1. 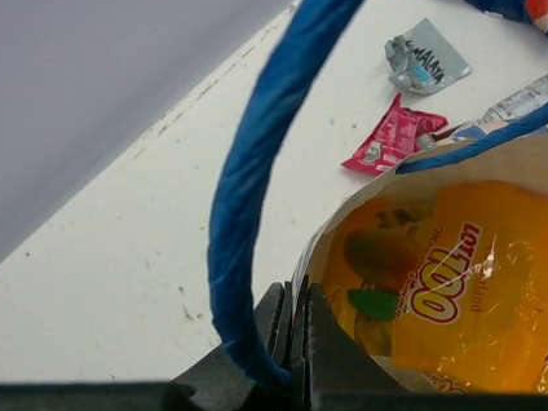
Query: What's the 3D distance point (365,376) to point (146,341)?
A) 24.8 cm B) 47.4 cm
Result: B
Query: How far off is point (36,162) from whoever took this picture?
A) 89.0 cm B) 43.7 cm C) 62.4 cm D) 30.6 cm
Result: C
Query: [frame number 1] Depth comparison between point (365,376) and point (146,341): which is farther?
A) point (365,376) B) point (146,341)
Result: B
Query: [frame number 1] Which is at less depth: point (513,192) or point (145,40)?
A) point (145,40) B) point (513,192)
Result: B
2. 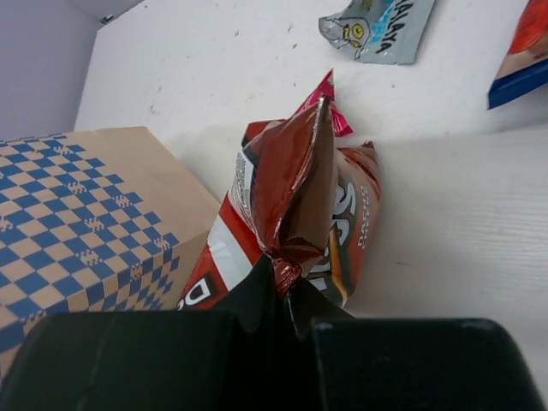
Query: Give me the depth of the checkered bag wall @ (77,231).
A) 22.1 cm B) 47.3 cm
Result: A
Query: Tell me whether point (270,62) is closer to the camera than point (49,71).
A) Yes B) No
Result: A
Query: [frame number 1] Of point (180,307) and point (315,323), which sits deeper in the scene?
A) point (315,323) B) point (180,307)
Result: B
